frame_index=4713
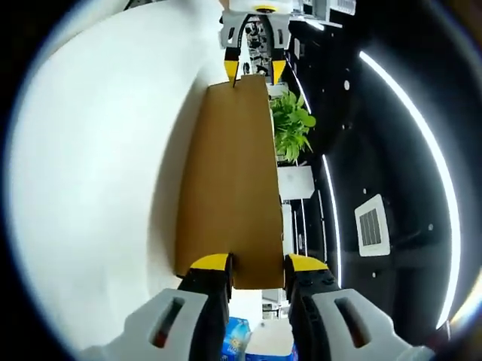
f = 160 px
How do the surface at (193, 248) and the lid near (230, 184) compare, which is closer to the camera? I'd say the surface at (193, 248).
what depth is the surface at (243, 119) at It's roughly 7.0 in from the lens.
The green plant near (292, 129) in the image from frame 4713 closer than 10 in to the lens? No.
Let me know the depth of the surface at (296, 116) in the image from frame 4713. Around 27.1 in.
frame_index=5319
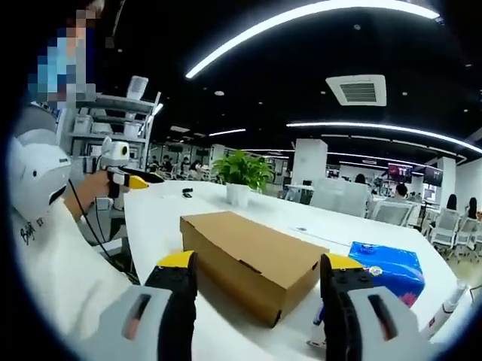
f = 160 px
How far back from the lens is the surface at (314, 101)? Roughly 113.1 in from the viewpoint.
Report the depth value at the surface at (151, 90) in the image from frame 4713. Estimated at 3.8 in.
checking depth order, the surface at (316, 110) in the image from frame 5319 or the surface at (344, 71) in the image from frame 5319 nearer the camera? The surface at (344, 71) in the image from frame 5319, it seems.
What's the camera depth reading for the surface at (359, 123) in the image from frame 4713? The surface at (359, 123) in the image from frame 4713 sits about 93.2 in away.
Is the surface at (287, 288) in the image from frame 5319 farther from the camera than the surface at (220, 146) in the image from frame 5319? No.
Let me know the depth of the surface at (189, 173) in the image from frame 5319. Approximately 197.6 in.
